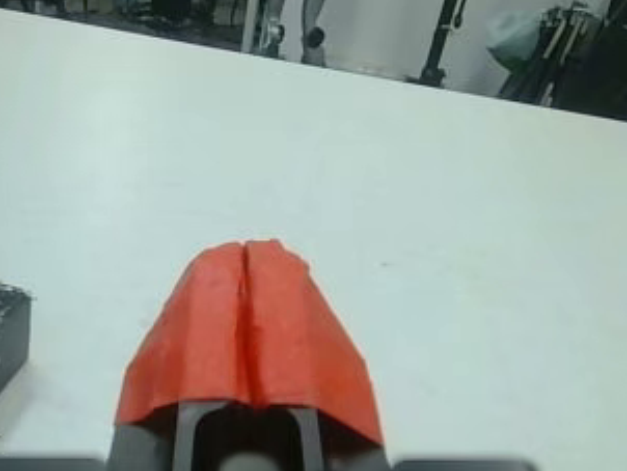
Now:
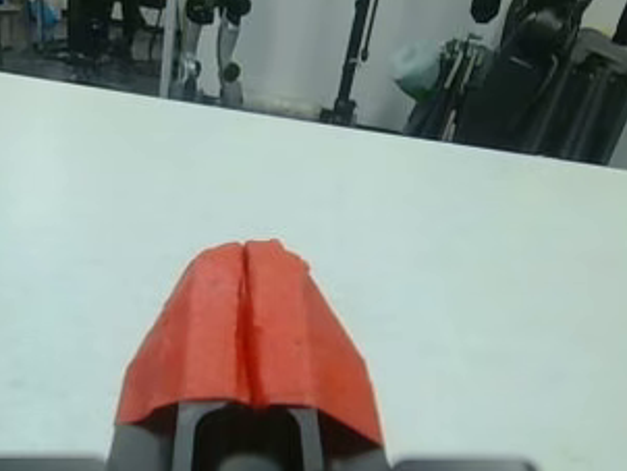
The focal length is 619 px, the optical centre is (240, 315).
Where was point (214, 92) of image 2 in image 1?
[297, 58]
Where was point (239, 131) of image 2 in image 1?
[344, 90]
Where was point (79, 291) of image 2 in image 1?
[202, 236]
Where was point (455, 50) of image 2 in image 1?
[557, 18]
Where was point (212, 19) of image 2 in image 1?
out of view
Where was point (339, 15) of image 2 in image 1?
out of view
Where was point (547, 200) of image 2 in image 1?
out of view
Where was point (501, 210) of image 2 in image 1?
[626, 180]
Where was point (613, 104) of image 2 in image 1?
out of view
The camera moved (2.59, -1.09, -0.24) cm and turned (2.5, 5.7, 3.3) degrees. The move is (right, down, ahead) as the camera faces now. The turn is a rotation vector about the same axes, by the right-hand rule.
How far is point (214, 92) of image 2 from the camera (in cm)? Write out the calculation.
Match in image 1: (297, 58)
Lens distortion: small
Without the rotation = (297, 58) rotated by (-2.5, -5.7, -3.3) degrees = (221, 89)
Disparity in x = 221 - 214 = 7 px, too small to triangulate
Estimated depth ≈ 238.2 cm
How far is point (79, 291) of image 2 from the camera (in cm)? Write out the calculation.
Match in image 1: (202, 236)
Lens distortion: small
Without the rotation = (202, 236) rotated by (-2.5, -5.7, -3.3) degrees = (136, 267)
Disparity in x = 136 - 79 = 57 px
Pixels from centre = 136 - 240 = -104 px
Depth = (focal length * move right - pixels from centre * move ahead) / disparity = (619 * 2.59 - (-104) * (-0.24)) / 57 = (1603.21 - 24.96) / 57 = 1578.25 / 57 = 27.7 cm
